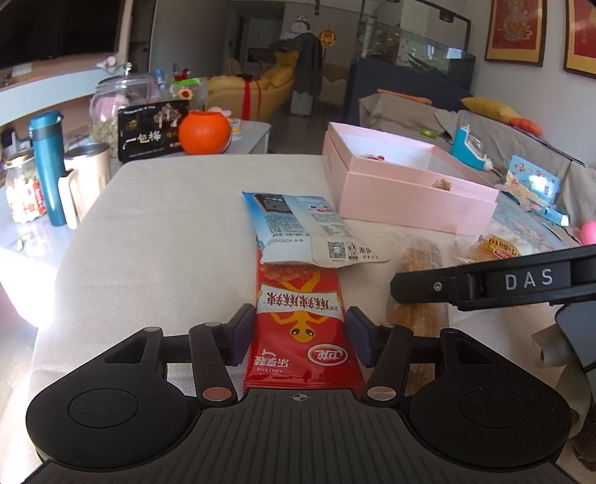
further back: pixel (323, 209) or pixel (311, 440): Pixel (323, 209)
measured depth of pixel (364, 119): 184.6 centimetres
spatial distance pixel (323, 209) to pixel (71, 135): 232.6 centimetres
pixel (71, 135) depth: 149.2 centimetres
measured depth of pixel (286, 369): 12.2 centimetres
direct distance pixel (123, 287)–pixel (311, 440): 17.4 centimetres
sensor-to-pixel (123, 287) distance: 16.6 centimetres
